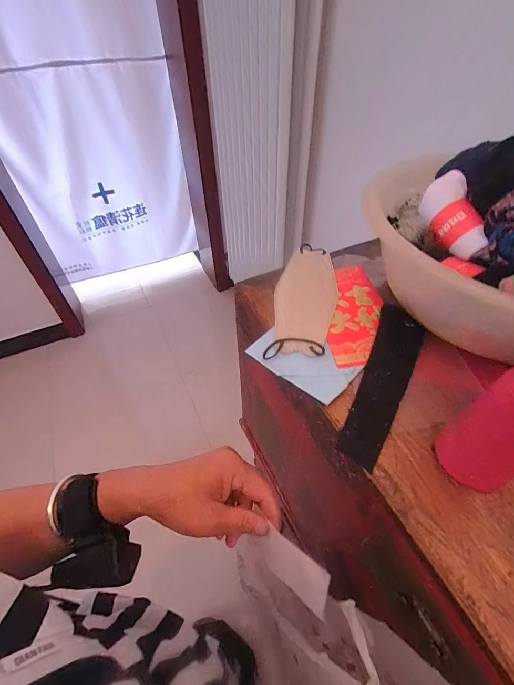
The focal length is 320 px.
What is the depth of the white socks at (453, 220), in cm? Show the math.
Edges: (435, 179), (469, 260)
True size ≈ 9.0 cm
Size in the image = √((469 - 435)² + (260 - 179)²) = 88 px
Distance = focal length × true size / size in the image = 320 × 9.0 / 88 = 32.7 cm
